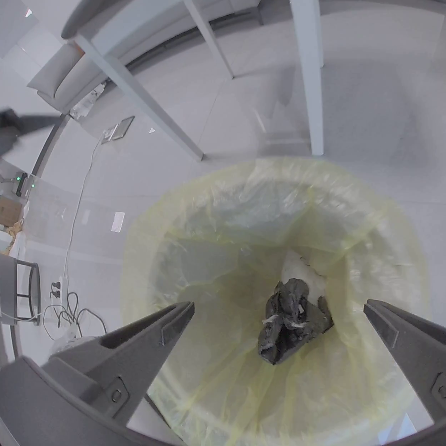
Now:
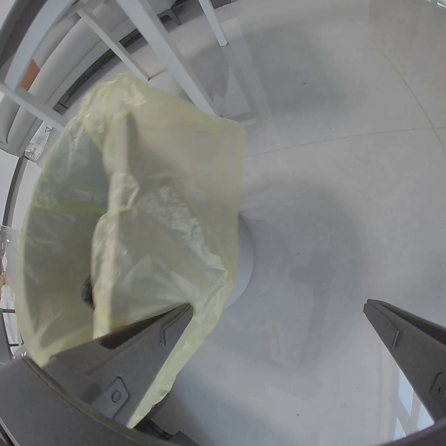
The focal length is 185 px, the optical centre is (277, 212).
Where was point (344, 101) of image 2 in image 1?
[432, 166]
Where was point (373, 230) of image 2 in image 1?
[435, 280]
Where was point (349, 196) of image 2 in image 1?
[425, 251]
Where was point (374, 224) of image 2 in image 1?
[437, 275]
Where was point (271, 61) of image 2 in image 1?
[372, 104]
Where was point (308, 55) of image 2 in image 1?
[404, 108]
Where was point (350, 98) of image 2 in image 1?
[437, 164]
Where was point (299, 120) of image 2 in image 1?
[396, 175]
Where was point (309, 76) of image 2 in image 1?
[405, 132]
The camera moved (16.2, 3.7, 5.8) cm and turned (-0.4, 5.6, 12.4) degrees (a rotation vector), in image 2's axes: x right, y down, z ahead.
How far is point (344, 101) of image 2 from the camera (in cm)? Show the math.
In image 1: (432, 166)
Lens distortion: too large to triangulate
Depth: about 31.8 cm
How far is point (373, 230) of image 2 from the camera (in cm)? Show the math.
In image 1: (435, 280)
Lens distortion: too large to triangulate
Depth: about 25.5 cm
